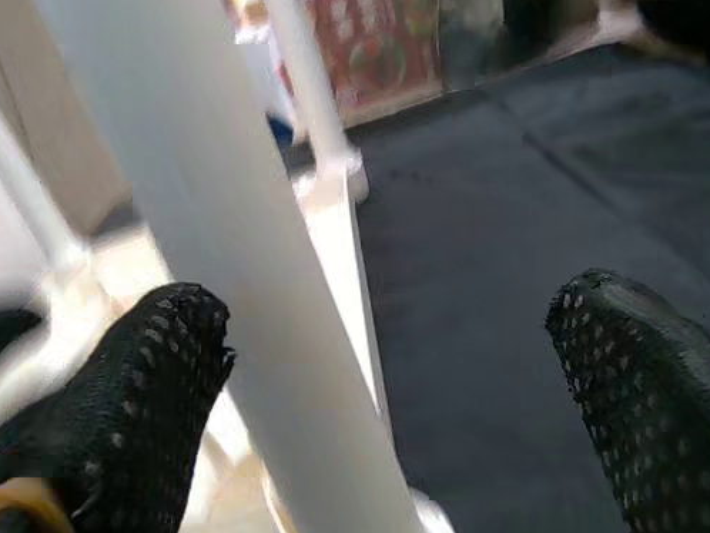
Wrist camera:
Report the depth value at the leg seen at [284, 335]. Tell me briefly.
Around 4.8 in.
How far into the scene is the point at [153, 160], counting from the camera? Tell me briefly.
Estimated at 4.3 in.
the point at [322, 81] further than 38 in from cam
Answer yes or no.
no
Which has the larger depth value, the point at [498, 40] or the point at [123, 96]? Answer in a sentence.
That would be the point at [498, 40].
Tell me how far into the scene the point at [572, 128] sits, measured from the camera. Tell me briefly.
24.0 in, roughly.
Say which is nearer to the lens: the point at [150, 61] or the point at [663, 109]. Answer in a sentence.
That's the point at [150, 61].
